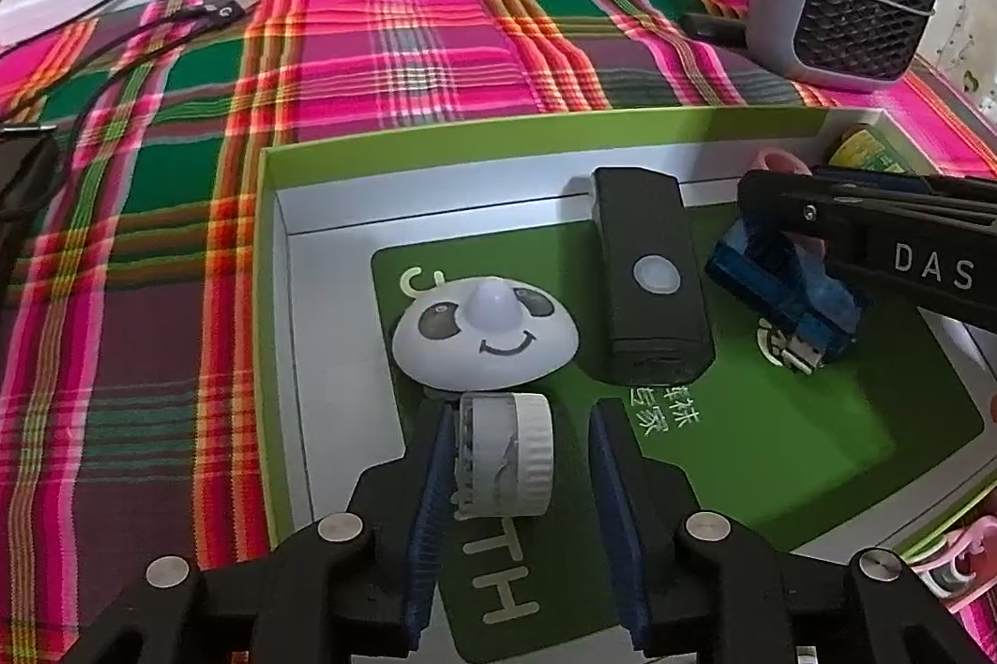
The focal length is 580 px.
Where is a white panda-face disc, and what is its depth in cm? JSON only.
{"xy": [472, 335], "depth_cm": 12.8}
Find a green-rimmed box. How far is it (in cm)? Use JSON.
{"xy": [857, 453], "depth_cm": 14.2}
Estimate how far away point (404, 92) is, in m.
0.224
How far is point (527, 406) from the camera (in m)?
0.114
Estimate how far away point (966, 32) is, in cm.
63.2
